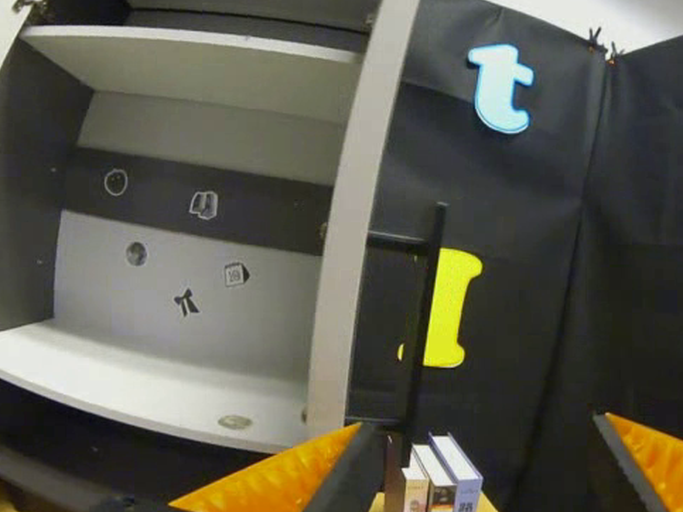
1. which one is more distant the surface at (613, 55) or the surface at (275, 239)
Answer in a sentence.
Of the surface at (613, 55) and the surface at (275, 239), the one sitting further away is the surface at (613, 55).
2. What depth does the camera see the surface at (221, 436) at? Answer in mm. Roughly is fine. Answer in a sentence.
The estimated depth of the surface at (221, 436) from the camera is 430 mm.
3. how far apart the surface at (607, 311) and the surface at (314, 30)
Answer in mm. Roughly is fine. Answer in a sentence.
The distance separating the surface at (607, 311) and the surface at (314, 30) is roughly 963 mm.
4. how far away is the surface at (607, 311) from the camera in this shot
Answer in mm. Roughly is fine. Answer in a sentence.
The distance between the lens and the surface at (607, 311) is 961 mm.
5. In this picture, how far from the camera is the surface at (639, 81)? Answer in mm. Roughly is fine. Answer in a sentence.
From where the picture was taken, the surface at (639, 81) is about 939 mm away.
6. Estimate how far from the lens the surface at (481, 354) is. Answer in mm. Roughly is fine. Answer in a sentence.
The distance between the lens and the surface at (481, 354) is 1117 mm.
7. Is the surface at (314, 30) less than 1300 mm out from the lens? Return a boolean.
True
